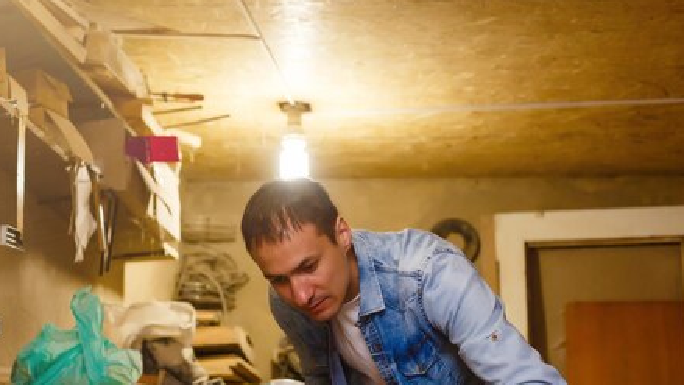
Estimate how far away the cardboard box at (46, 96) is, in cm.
329.7
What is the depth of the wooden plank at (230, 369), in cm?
521.9
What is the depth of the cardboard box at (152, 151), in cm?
391.2
